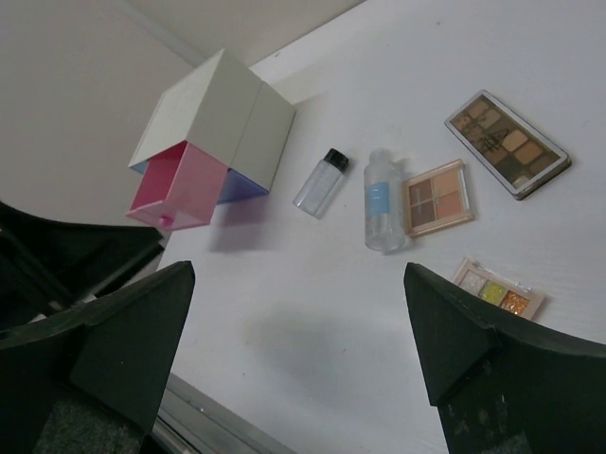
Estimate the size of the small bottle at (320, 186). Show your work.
Physical size ≈ 8.9 cm
Endpoints: (305, 211), (342, 154)
Apparent size = √((342 − 305)² + (211 − 154)²) = 68 px
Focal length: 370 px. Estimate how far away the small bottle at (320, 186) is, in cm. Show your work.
Distance from the camera = focal length × physical size ÷ apparent size = 370 × 8.9 ÷ 68 = 48.4 cm
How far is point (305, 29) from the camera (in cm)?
78.3
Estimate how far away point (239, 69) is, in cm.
58.6
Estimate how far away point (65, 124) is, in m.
0.748
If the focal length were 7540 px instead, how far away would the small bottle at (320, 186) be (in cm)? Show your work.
Distance from the camera = focal length × physical size ÷ apparent size = 7540 × 8.9 ÷ 68 = 986.9 cm
